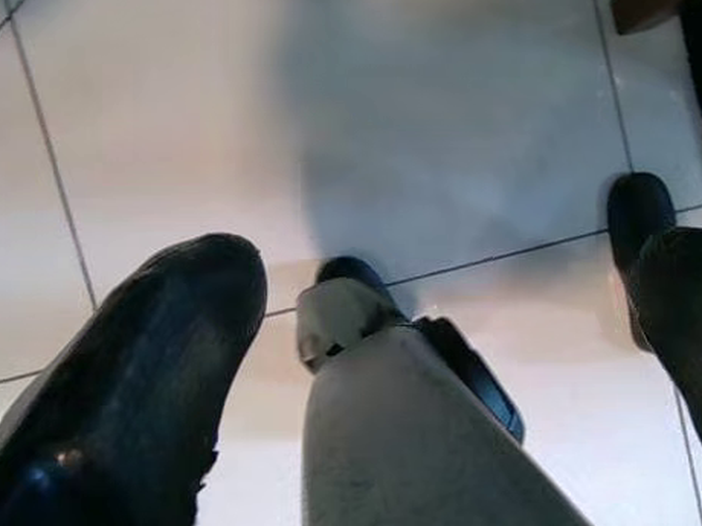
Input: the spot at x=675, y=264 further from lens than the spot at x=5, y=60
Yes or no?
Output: no
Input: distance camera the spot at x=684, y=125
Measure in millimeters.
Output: 607
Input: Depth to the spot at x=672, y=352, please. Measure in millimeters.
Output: 90
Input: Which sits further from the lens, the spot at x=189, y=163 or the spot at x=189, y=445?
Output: spot at x=189, y=163
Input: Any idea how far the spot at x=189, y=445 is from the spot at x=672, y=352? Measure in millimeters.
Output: 69
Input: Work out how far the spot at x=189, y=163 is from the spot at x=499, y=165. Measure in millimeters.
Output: 302
